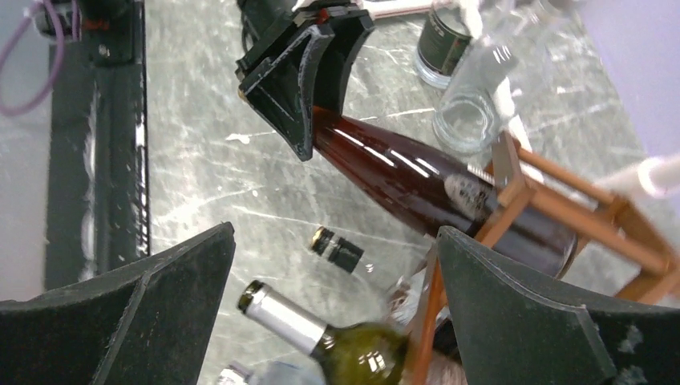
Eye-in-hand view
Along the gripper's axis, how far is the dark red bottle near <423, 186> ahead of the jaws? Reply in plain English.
Along where the gripper points, the separation between its tips and the dark red bottle near <423, 186> is 10.5 centimeters.

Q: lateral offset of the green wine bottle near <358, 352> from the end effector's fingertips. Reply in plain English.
For the fingers to line up with the green wine bottle near <358, 352>, the hand should shift 1.4 centimeters to the right.

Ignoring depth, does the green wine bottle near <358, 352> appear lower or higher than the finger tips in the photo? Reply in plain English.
In the photo, the green wine bottle near <358, 352> appears lower than the finger tips.

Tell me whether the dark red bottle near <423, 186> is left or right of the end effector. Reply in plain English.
To grasp the dark red bottle near <423, 186>, the jaws have to slide right.

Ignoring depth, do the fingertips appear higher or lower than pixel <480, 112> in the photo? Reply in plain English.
In the photo, the fingertips appear lower than pixel <480, 112>.

